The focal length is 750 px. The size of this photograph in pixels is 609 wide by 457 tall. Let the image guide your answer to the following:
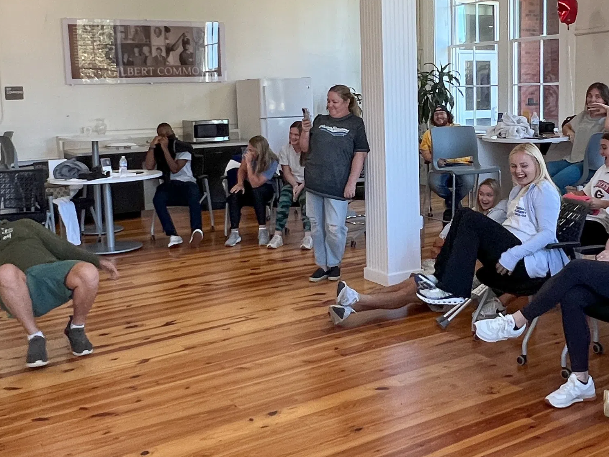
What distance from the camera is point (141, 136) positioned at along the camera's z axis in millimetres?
9115

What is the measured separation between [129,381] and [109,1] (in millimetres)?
6195

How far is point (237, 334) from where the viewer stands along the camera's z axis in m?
4.44

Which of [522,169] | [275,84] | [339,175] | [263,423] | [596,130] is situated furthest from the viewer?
[275,84]

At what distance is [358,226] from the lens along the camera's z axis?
22.7 ft

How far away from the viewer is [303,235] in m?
7.28

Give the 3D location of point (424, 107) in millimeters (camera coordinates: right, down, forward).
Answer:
(1612, -1621, 9847)

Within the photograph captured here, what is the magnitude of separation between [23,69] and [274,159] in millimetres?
3324

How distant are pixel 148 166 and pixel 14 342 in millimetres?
2871

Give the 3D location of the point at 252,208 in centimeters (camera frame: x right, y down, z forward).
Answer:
(-60, -25, 889)

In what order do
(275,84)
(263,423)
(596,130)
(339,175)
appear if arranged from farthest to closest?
(275,84), (596,130), (339,175), (263,423)

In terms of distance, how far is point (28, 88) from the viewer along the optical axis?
337 inches

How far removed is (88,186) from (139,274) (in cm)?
252

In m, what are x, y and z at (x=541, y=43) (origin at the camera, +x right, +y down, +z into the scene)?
(2.91, -2.27, 8.88)

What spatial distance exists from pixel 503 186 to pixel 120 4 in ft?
16.2

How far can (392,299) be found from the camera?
4.47m

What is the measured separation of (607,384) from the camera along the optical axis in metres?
3.46

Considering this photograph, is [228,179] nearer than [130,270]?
No

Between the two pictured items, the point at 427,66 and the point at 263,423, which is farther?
the point at 427,66

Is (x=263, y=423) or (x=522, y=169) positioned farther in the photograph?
(x=522, y=169)

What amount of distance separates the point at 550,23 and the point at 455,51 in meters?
1.64

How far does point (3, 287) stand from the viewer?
3993 millimetres

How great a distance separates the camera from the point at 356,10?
10287 mm
